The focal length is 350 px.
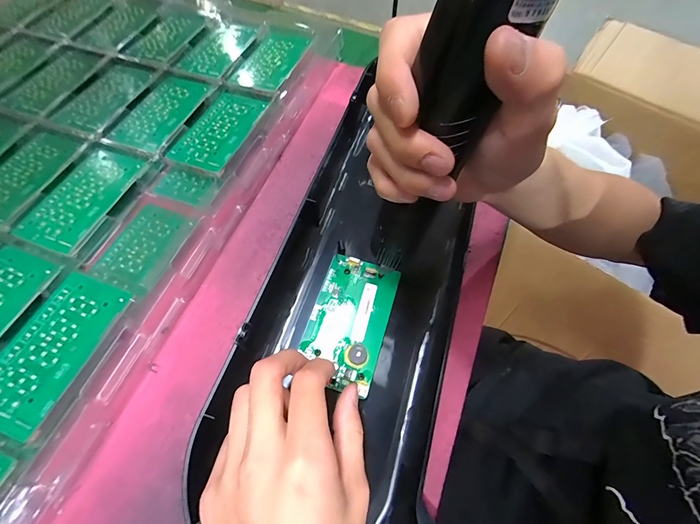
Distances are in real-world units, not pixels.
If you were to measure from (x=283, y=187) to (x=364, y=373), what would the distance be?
0.652 feet

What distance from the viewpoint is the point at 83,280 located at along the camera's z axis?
26.8cm

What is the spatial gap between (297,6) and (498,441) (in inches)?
94.52

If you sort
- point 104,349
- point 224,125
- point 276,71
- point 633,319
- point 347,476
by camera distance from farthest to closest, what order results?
point 633,319
point 276,71
point 224,125
point 104,349
point 347,476

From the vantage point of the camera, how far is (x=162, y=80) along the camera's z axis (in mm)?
381

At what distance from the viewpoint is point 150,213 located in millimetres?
316

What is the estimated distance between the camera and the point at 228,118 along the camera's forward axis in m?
0.35

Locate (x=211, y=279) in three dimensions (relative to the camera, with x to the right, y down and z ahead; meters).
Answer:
(-0.118, 0.015, 0.295)

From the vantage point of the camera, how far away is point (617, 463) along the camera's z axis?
0.31m

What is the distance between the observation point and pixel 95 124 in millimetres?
349

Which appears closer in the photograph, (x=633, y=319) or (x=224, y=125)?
(x=224, y=125)

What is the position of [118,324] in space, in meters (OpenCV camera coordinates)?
(-0.172, 0.046, 0.256)

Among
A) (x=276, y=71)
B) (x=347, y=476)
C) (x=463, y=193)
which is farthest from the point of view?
(x=276, y=71)

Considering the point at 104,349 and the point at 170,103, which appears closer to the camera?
the point at 104,349

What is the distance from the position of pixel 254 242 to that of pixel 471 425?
1.064 ft

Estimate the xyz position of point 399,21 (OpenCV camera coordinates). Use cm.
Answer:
(2.1, -10.3, 14.9)

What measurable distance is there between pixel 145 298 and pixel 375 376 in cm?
19.0

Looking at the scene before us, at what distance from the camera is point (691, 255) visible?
27.6cm

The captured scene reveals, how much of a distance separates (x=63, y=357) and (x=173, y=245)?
111 millimetres

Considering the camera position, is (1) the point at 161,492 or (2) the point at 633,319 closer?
(1) the point at 161,492

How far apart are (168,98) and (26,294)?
9.05 inches

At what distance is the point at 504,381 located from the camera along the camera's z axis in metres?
0.43

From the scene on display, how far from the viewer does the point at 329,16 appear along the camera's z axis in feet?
5.97
